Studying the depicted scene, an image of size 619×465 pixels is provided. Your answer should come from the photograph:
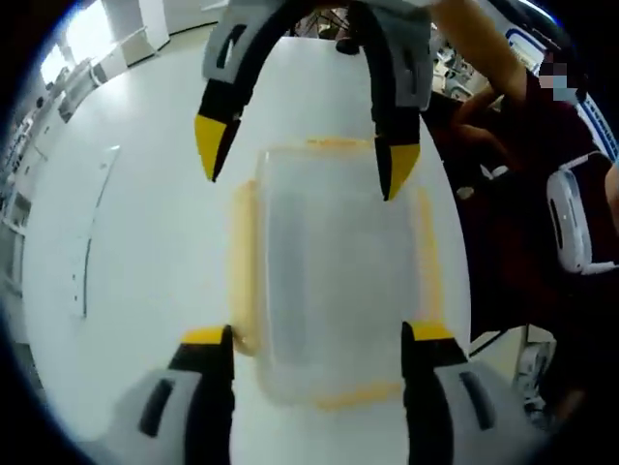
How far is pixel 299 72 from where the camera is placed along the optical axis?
1.015 ft

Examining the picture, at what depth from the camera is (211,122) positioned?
0.303 feet

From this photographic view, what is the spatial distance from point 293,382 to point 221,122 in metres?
0.226

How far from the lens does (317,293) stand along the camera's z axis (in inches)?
7.74

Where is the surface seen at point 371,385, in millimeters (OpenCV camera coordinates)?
(64, 168, 171)

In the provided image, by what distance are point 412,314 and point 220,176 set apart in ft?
0.913

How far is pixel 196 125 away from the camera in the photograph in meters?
0.093

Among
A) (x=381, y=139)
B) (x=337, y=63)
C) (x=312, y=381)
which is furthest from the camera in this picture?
(x=337, y=63)

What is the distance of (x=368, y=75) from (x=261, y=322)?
0.493 meters

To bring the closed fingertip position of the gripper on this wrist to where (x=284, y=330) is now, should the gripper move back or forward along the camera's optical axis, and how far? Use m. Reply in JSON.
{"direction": "forward", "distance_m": 0.057}

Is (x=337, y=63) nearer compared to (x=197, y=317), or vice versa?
(x=197, y=317)

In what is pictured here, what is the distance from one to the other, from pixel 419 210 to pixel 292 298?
0.193m

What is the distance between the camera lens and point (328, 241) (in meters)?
0.214

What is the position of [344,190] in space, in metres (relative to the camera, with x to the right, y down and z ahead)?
(0.037, -0.049, 0.236)

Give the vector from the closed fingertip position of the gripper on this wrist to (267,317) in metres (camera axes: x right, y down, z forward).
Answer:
(-0.042, 0.032, 0.058)

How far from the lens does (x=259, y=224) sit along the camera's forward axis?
0.209m

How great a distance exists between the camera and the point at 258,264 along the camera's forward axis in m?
0.197

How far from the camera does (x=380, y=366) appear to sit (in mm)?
179

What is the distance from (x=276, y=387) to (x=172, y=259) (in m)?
0.175

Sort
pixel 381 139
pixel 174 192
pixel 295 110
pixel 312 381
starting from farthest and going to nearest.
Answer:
pixel 295 110 → pixel 174 192 → pixel 312 381 → pixel 381 139

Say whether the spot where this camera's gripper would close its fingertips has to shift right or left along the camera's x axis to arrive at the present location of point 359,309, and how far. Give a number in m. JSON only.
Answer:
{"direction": "right", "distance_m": 0.050}

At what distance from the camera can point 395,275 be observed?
8.39 inches

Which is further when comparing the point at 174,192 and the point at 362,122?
the point at 362,122

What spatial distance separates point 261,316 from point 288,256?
0.066 m

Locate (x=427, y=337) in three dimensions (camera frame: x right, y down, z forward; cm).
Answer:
(5.6, 5.1, 7.8)

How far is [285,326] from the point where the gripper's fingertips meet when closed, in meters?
0.075

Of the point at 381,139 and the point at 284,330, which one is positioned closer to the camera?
the point at 381,139
